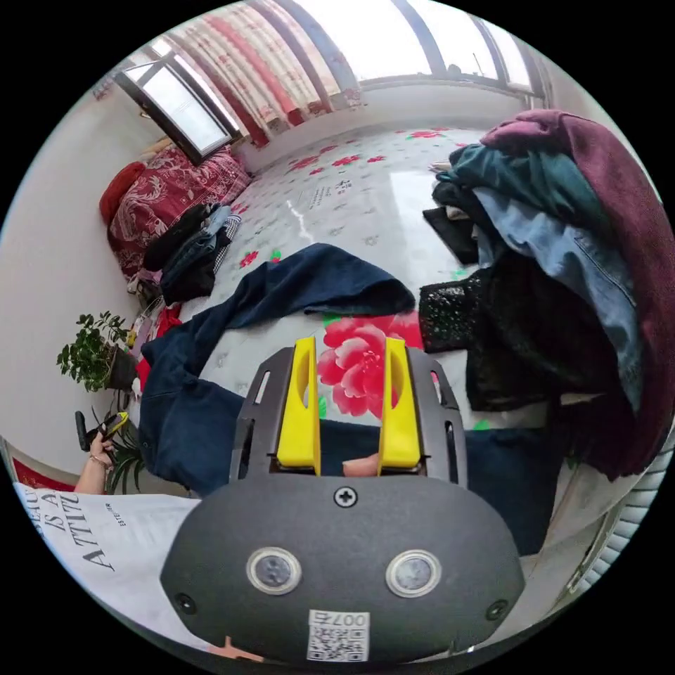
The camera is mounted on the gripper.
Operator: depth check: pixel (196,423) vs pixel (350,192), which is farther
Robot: Comparing pixel (350,192) and pixel (196,423), the more distant object is pixel (350,192).
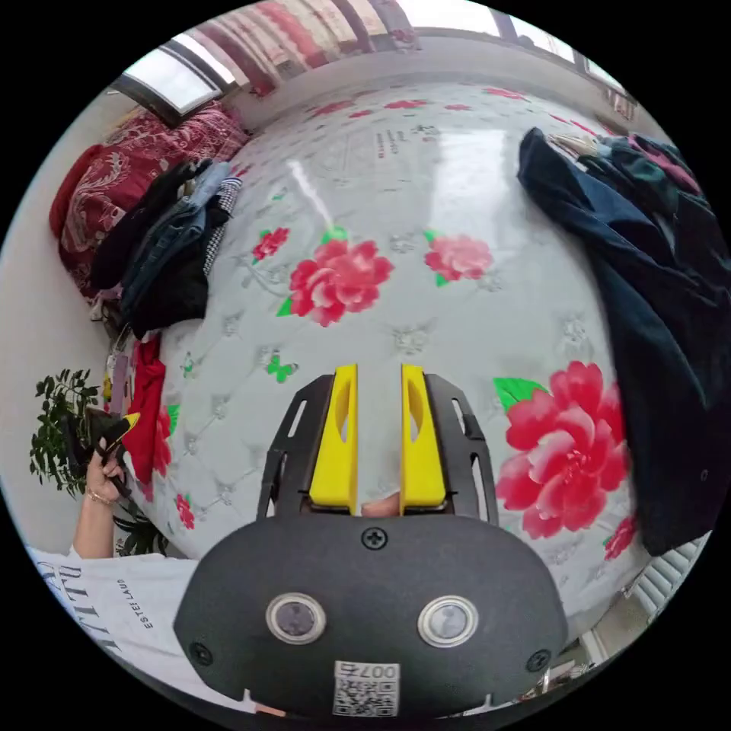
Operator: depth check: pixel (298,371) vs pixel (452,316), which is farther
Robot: Comparing pixel (452,316) and pixel (298,371), the more distant object is pixel (298,371).
